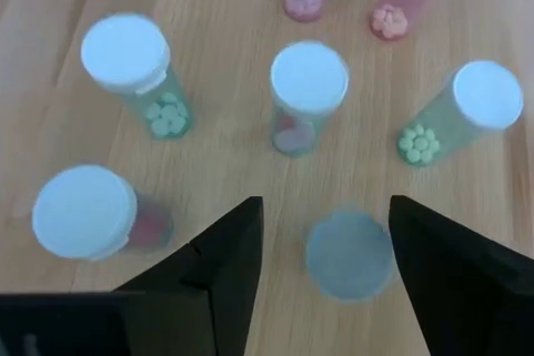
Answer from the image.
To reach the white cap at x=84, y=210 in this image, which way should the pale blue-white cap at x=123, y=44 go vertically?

down

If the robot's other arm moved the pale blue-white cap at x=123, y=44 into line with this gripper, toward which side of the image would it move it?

right

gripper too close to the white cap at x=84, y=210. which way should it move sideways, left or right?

right

